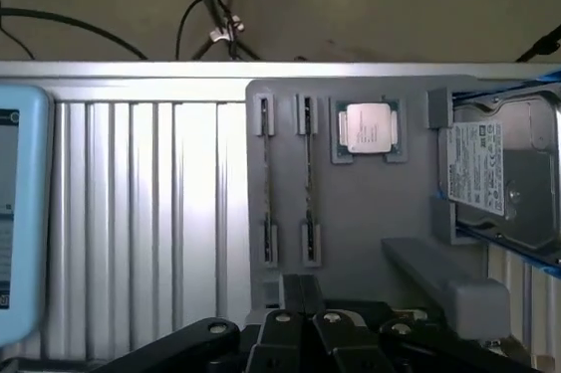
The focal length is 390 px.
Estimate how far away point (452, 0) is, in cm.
122.6
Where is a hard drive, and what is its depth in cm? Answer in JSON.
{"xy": [508, 146], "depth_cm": 24.2}
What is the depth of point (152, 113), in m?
0.356
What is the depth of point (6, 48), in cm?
121.3
